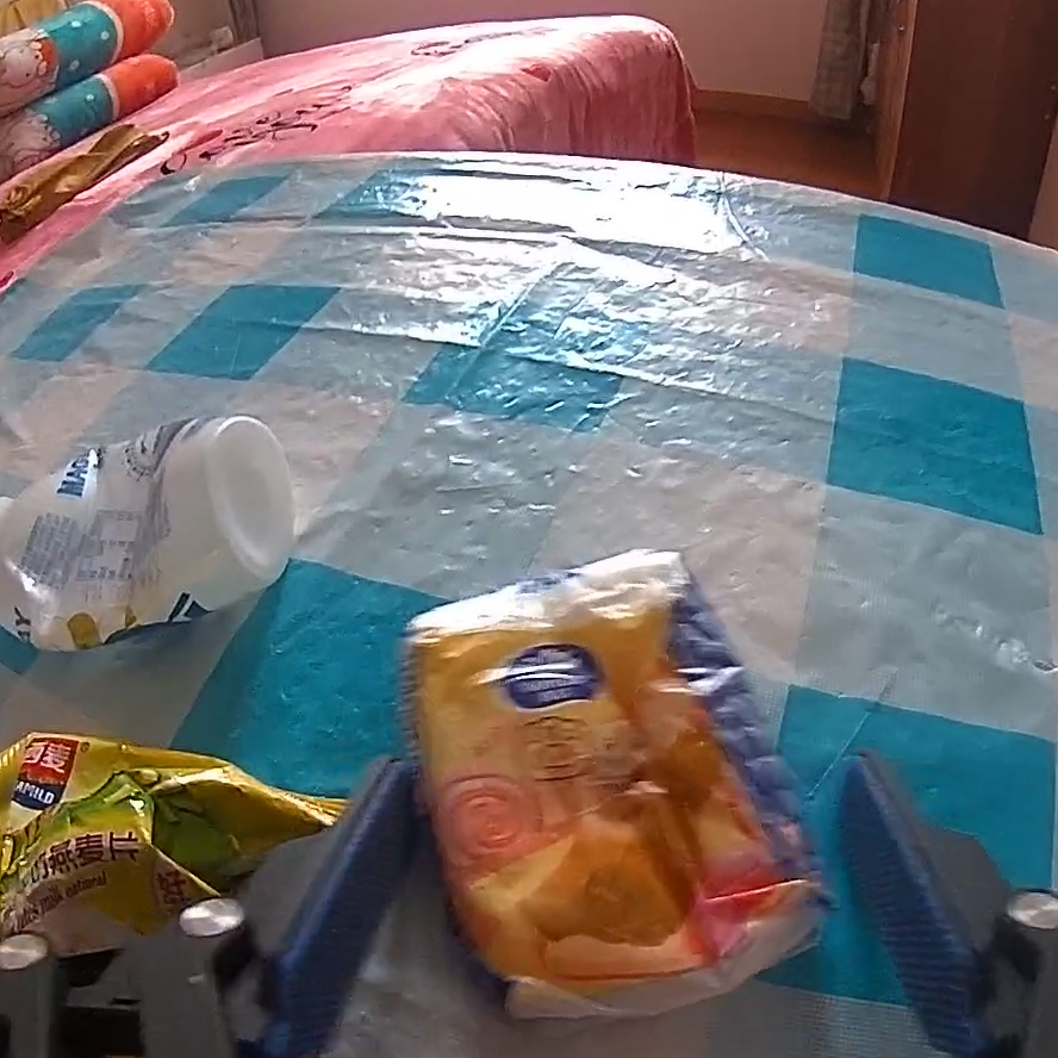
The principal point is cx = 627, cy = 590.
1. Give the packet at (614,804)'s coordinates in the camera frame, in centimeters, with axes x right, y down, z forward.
-0.4, 3.4, 10.7
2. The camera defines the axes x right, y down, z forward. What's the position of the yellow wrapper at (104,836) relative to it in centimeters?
-7.9, 3.8, 8.3
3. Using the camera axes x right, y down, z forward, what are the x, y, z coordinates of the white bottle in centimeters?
-9.5, -1.1, 12.7
